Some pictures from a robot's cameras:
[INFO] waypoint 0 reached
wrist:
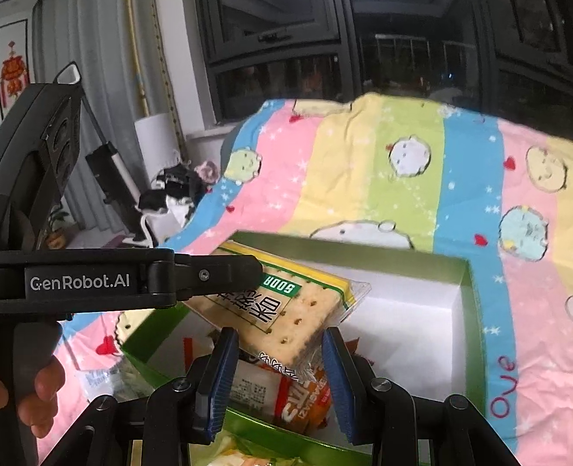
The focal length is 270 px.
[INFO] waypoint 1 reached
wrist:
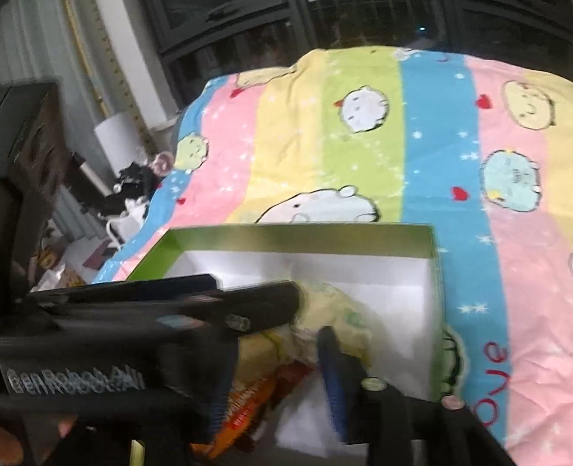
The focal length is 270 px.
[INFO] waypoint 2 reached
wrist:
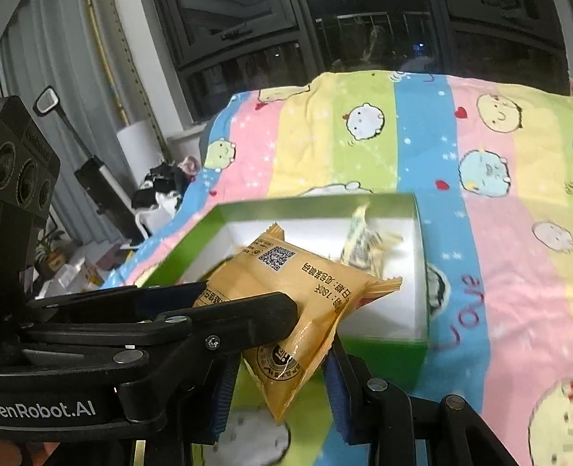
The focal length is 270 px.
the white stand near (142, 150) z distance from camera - 38.2 inches.
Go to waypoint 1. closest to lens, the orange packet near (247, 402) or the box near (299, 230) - The orange packet.
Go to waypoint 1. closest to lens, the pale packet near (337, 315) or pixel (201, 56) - The pale packet near (337, 315).
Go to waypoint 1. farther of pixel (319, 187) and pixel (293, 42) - Pixel (293, 42).
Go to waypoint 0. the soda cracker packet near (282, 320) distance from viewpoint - 4.6 inches.
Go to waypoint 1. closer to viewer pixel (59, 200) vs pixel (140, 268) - Pixel (140, 268).
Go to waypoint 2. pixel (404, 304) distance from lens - 9.4 inches.
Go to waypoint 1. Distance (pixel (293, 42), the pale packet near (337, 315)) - 42.3 inches.
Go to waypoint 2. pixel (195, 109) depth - 48.4 inches.
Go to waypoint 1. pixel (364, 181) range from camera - 14.8 inches.
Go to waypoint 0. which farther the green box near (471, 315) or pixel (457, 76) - Pixel (457, 76).
